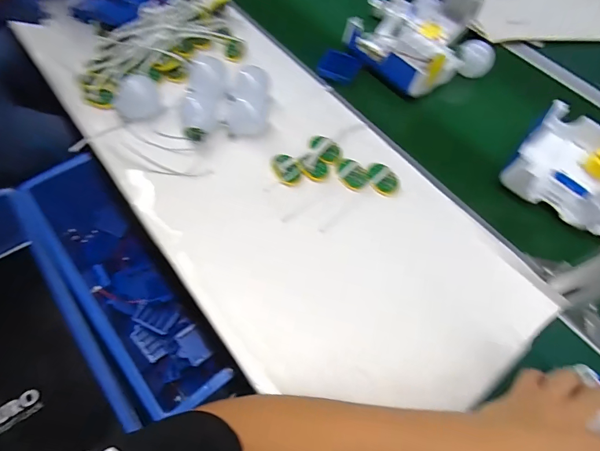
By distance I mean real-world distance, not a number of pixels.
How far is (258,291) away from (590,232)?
0.475 meters

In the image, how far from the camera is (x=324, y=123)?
0.566m

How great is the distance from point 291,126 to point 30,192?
1.729 ft

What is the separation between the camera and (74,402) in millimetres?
545

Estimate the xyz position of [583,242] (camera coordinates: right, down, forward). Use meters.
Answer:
(0.420, 0.025, 0.534)

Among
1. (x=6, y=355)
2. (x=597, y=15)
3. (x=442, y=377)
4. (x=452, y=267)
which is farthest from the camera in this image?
(x=597, y=15)

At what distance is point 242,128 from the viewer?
1.748ft

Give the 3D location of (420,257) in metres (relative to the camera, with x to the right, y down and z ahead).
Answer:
(0.160, 0.043, 0.474)

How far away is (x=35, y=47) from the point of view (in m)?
0.580

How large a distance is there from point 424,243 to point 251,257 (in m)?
0.235

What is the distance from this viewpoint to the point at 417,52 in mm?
597

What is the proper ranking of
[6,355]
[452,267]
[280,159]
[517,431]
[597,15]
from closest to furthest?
[517,431]
[452,267]
[280,159]
[6,355]
[597,15]

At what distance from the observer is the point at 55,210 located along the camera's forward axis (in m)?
0.725

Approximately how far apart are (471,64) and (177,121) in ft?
1.711

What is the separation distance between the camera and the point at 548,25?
101.4 cm

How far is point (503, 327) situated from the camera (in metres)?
0.431

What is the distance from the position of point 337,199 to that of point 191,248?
0.696ft

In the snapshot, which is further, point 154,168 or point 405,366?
point 154,168

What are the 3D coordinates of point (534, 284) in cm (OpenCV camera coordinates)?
(29.2, 7.4, 44.8)

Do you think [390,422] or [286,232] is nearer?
[390,422]

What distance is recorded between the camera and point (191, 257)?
1.425 ft

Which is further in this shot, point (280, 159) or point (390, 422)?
point (280, 159)

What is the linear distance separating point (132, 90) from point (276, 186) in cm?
26.4
